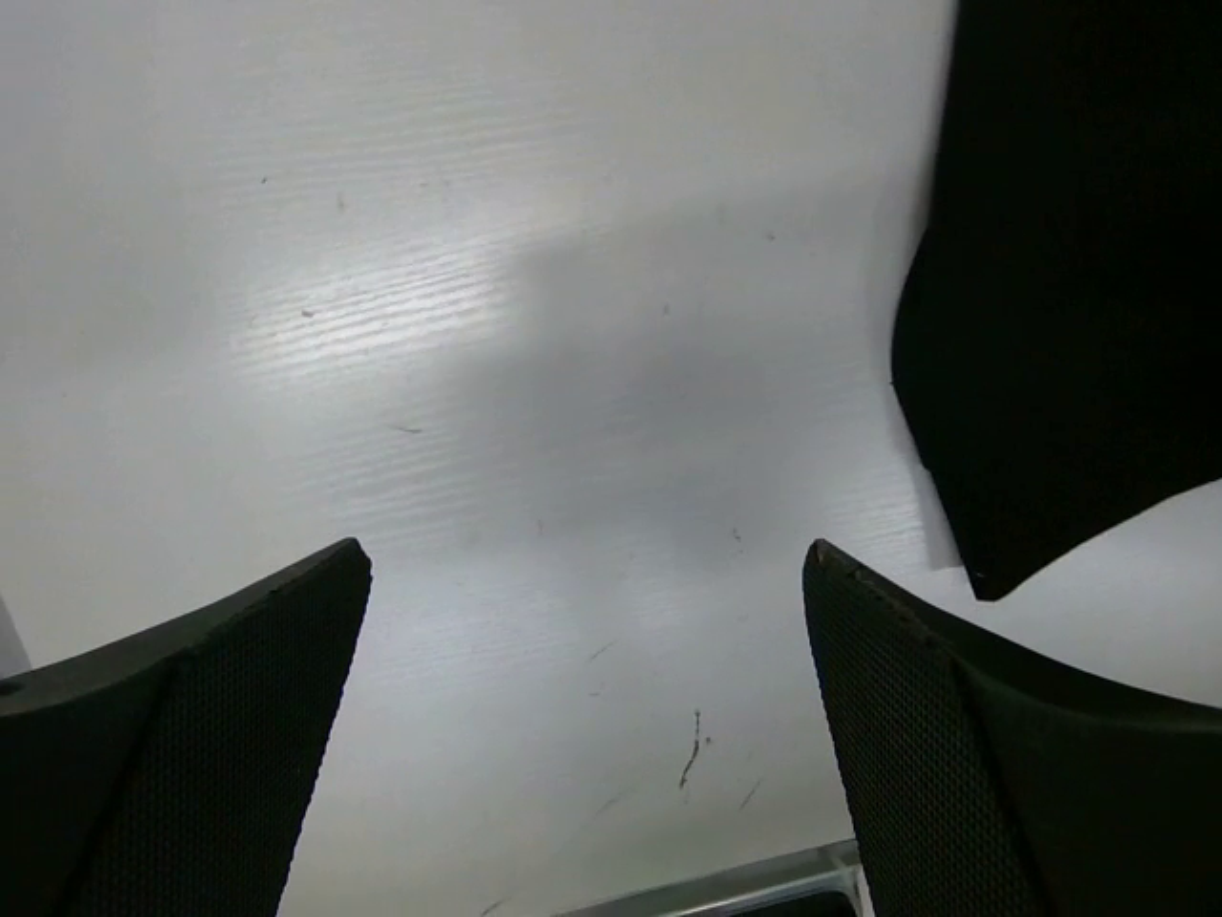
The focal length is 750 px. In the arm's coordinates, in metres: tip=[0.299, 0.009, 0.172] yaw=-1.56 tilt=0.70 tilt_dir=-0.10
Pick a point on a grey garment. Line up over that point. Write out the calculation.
Grey garment: at (14, 654)
Going straight down, the gripper lands at: (561, 433)
Error right in the image ≈ -0.228 m
Error up in the image ≈ -0.091 m
Image right, in the arm's axes = (cos(yaw), sin(yaw)) = (cos(-1.56), sin(-1.56)) = (0.011, -1.000)
Image up, in the arm's axes = (-sin(yaw), cos(yaw)) = (1.000, 0.011)
Move = error right × image right + error up × image up = -0.228 × (0.011, -1.000) + (-0.091) × (1.000, 0.011) = (-0.094, 0.227) m
Target = tip + move = (0.299, 0.009) + (-0.094, 0.227) = (0.205, 0.236) m
Length of the move = √((-0.094)² + 0.227²) = 0.246 m
Lined up already (within 0.02 m)? 0.246 ≥ 0.02, so no
